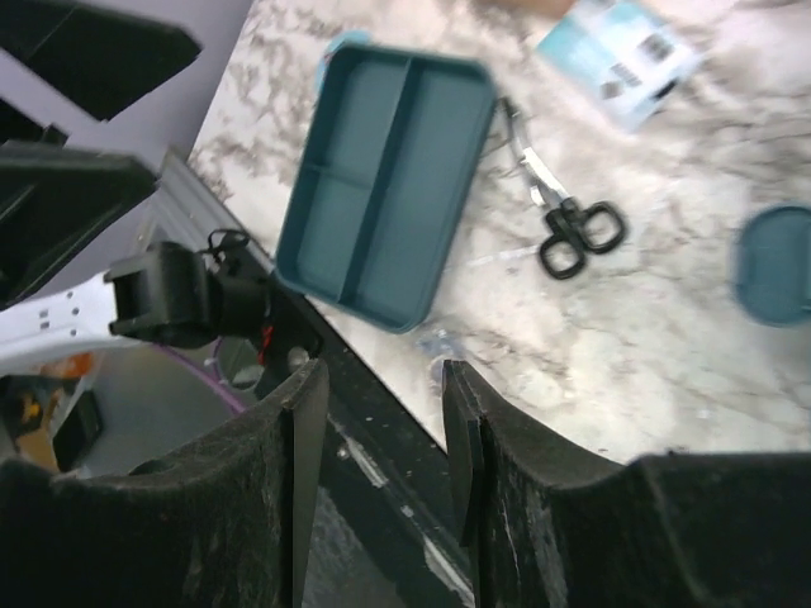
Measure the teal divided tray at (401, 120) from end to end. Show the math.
Actual span ≈ 21.7 cm
Opposite edges: (341, 308), (422, 55)
Span in pixels = √((422 − 341)² + (308 − 55)²) = 266 px
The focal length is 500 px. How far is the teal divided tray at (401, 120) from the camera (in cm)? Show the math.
Distance = focal length × actual span / span in pixels = 500 × 21.7 / 266 = 40.8 cm
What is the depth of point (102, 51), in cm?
21.4
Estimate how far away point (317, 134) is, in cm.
44.3
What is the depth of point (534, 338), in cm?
36.1
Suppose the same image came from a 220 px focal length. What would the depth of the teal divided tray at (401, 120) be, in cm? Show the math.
Distance = focal length × actual span / span in pixels = 220 × 21.7 / 266 = 17.9 cm
